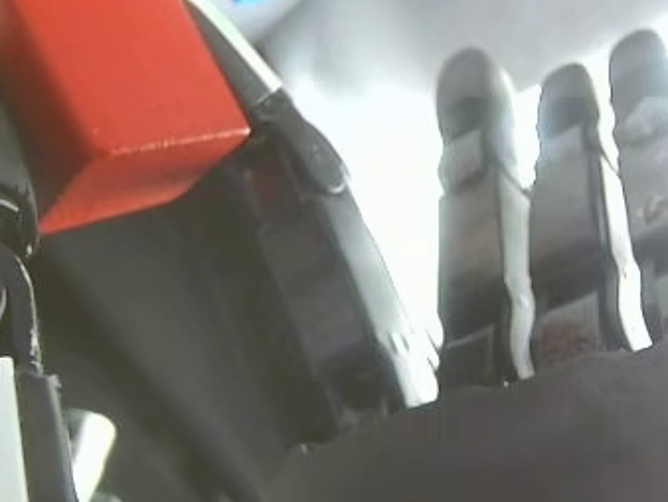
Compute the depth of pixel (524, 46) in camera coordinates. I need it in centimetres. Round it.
about 36 cm

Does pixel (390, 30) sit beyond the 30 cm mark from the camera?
yes

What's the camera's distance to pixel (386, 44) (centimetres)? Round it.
about 43 cm

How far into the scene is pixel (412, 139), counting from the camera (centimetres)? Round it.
about 46 cm

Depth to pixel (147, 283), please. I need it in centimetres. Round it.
about 74 cm

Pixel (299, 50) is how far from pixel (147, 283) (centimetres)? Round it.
about 36 cm

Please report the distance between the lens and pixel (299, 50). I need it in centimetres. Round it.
about 48 cm

